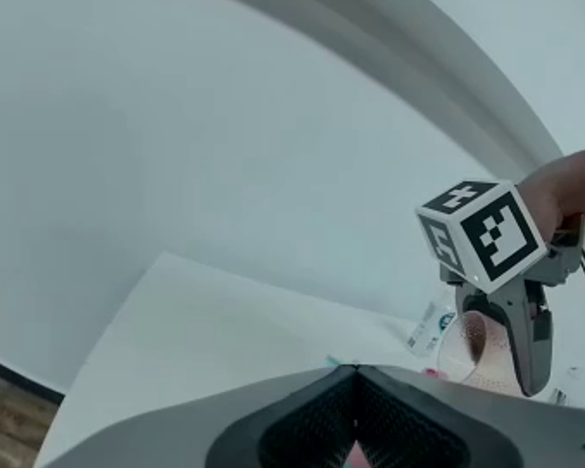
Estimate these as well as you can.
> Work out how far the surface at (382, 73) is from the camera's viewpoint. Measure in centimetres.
56.3 centimetres
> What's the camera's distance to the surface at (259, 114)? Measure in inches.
22.1 inches
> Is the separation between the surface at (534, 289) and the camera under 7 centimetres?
no
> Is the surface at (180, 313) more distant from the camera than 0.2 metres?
yes
